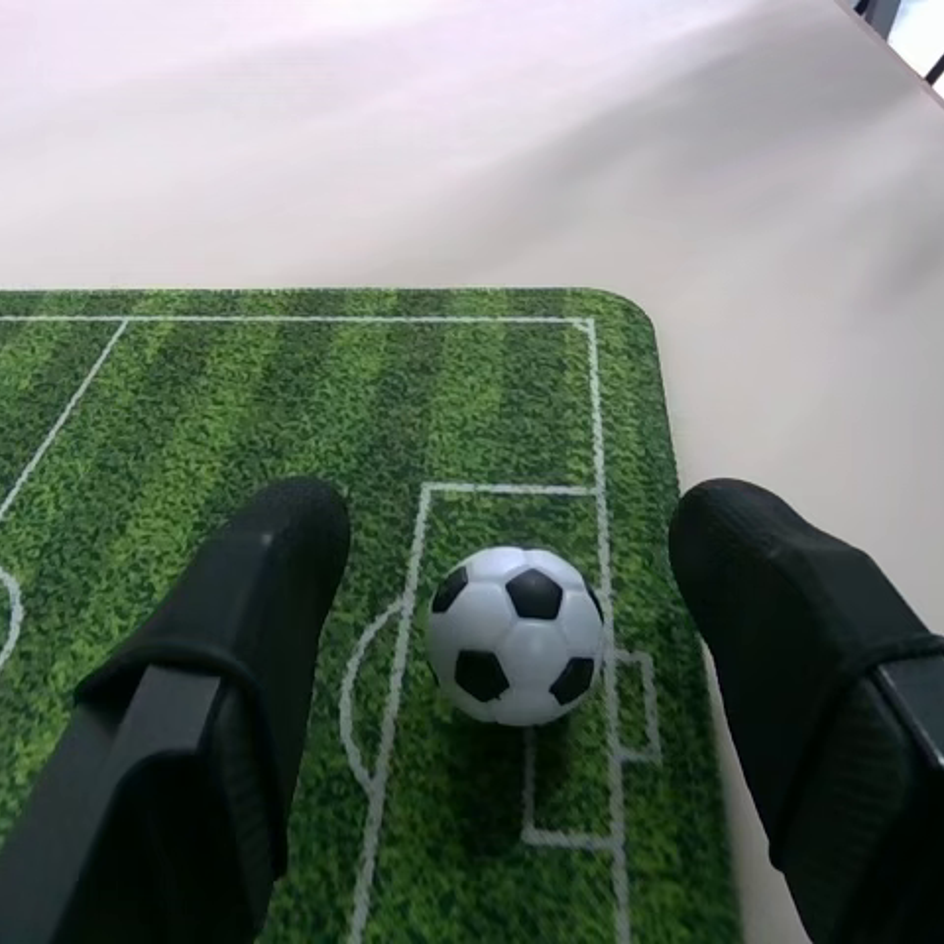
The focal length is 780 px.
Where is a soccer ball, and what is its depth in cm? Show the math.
Pixel: (512, 638)
Edges: (429, 614), (603, 659)
Size in pixels = sqrt((603 - 429)^2 + (659 - 614)^2) = 180 px
Real size ≈ 2.3 cm
Depth = focal length * real size / size in pixels = 780 * 2.3 / 180 = 10.0 cm
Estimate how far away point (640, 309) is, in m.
0.173
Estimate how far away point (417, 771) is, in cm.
10.0
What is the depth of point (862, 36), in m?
0.295
